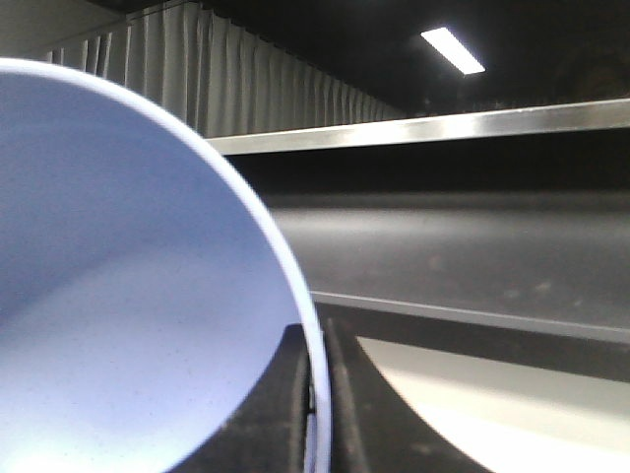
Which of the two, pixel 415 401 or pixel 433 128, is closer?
pixel 433 128

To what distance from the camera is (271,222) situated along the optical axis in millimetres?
104

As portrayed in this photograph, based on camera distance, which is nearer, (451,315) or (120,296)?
(120,296)

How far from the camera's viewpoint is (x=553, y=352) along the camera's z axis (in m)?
0.254

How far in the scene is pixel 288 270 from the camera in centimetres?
10.2

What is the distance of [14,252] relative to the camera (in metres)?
0.152

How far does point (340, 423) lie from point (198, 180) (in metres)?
0.084

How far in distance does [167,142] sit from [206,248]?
3.6 cm

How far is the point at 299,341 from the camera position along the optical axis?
0.101 metres

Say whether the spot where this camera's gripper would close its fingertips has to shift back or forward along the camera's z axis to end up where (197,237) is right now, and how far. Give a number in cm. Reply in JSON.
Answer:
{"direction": "forward", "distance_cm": 3.2}

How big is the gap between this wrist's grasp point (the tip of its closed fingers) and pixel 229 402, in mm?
46

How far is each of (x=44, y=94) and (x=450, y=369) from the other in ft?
0.999

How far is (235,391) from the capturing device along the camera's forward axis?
14.6cm

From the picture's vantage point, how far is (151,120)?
0.366 ft

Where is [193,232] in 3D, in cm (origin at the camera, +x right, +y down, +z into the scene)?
(-3.9, 0.2, 14.9)

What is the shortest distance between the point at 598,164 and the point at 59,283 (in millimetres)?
280

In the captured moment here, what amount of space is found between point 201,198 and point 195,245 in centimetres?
1.8

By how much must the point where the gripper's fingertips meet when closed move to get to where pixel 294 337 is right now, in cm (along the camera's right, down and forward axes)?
(-0.6, -0.8, -1.4)

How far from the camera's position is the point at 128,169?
5.55 inches

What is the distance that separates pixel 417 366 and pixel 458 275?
0.273ft

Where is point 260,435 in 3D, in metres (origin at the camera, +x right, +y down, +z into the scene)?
(-0.008, 0.030, 0.070)

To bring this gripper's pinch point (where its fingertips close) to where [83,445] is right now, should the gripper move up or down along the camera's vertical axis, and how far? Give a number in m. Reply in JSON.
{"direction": "down", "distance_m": 0.037}

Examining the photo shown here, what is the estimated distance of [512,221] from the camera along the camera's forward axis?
31.1cm

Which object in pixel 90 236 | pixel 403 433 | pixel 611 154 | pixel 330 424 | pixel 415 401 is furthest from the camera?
pixel 415 401

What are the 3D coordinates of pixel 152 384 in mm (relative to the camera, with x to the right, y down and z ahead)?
(-53, 50, 155)

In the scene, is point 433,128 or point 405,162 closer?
point 433,128

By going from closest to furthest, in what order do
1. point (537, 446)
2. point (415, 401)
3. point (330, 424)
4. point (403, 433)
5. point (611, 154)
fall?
point (403, 433) < point (330, 424) < point (611, 154) < point (537, 446) < point (415, 401)
